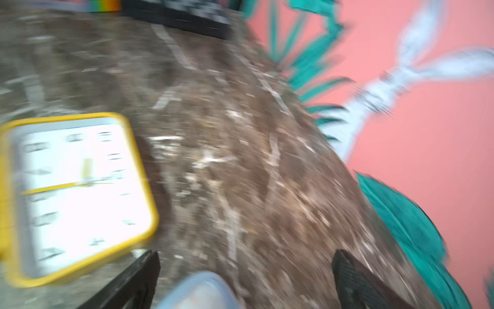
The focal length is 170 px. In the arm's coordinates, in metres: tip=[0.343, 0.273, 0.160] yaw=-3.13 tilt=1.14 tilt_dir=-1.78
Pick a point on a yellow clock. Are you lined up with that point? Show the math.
Yellow clock: pixel (78, 208)
Going straight down, the gripper lands at: (199, 273)
Gap right in the picture ≈ -0.133 m
Gap up in the picture ≈ 0.054 m
Picture right, in the arm's axes = (cos(yaw), sin(yaw)) = (cos(-3.13), sin(-3.13)) = (-1.000, -0.012)
Picture up, in the arm's axes = (-sin(yaw), cos(yaw)) = (0.012, -1.000)
Move = gap right × picture right + gap up × picture up = -0.133 × (-1.000, -0.012) + 0.054 × (0.012, -1.000) = (0.134, -0.052) m
New position = tip + move = (0.343, 0.273) + (0.134, -0.052) = (0.477, 0.221) m
Length of the move = √(0.134² + (-0.052)²) = 0.144 m
Lined up (within 0.02 m)? 0.144 ≥ 0.02, so no
